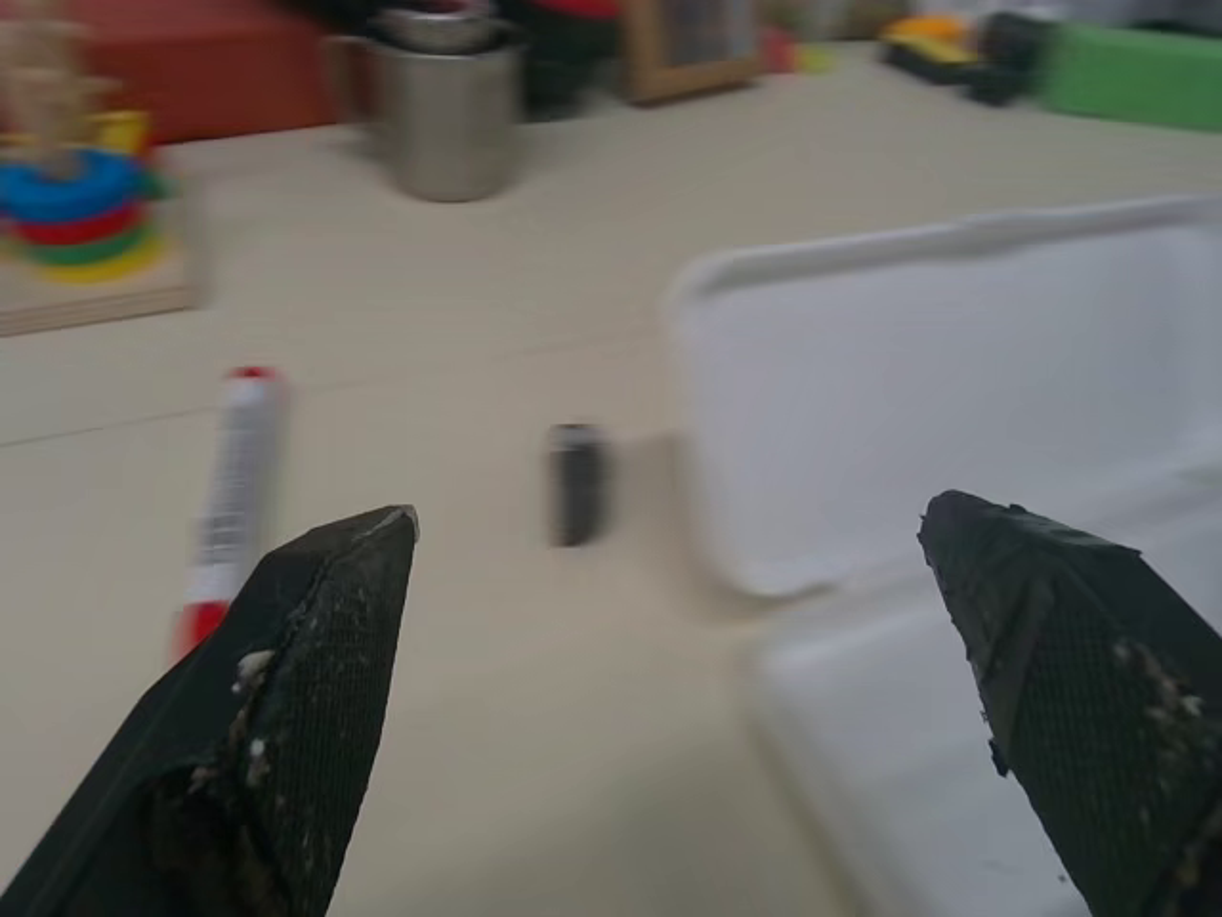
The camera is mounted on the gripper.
What's the physical length of the small black capsule at (577, 480)? Measure in meters. Tell me briefly.

It's 0.037 m long.

Quick check: width of the small black capsule at (577, 480)? Measure in meters. Tell me briefly.

Close to 0.016 m.

